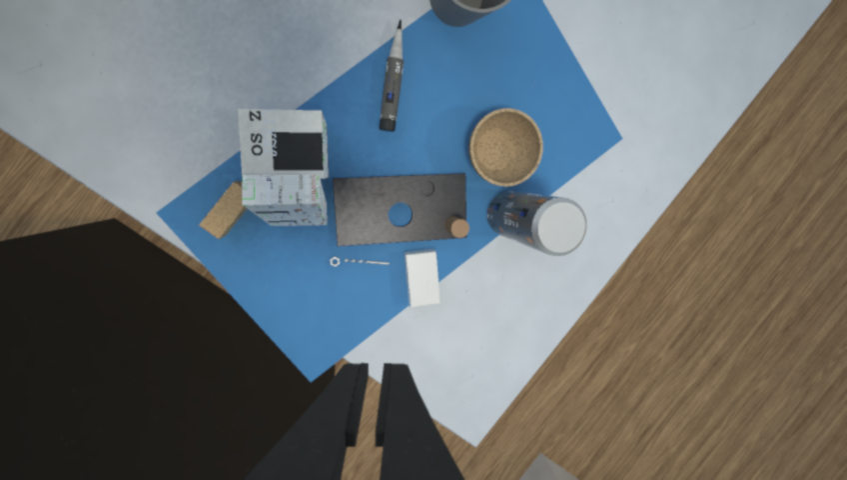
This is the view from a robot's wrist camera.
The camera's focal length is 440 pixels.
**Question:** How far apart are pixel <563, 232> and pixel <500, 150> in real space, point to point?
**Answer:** About 15.0 cm.

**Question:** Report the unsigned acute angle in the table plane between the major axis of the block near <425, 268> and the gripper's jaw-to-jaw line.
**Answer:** About 84°.

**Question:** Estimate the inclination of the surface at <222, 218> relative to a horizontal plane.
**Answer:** About 0°.

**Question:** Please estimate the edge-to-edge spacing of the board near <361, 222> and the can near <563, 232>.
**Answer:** About 2.5 cm.

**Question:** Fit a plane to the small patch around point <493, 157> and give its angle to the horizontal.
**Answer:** About 0°.

